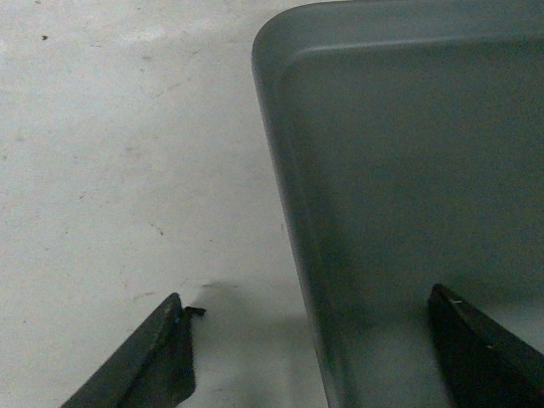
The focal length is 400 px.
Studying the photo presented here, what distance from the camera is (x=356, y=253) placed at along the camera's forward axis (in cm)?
11.1

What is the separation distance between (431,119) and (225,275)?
0.320ft

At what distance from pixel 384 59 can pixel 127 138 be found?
4.21 inches

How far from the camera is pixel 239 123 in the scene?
0.497 ft

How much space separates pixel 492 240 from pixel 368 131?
0.055 metres

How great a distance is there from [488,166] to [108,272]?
0.126m

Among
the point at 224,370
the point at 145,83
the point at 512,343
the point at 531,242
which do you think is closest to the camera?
the point at 512,343

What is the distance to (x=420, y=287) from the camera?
0.347ft

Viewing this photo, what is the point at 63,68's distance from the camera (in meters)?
0.163

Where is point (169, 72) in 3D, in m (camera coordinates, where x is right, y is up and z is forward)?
(-0.042, 0.054, 0.163)

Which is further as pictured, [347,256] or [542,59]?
[542,59]

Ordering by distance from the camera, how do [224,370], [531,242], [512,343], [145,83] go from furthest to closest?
[145,83]
[531,242]
[224,370]
[512,343]

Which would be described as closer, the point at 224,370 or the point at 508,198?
the point at 224,370

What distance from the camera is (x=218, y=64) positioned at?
172 millimetres

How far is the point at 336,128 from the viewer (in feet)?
0.470

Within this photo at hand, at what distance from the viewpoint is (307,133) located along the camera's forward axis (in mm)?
140

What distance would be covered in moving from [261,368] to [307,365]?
0.012 meters

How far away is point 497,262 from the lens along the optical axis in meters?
0.113

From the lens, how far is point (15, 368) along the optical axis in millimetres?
97

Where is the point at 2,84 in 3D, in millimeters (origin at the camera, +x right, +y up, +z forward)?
(-107, 48, 157)

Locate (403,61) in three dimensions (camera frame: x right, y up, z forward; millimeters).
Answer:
(54, 60, 167)

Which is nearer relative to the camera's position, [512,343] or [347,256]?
[512,343]

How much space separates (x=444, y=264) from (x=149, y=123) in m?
0.109
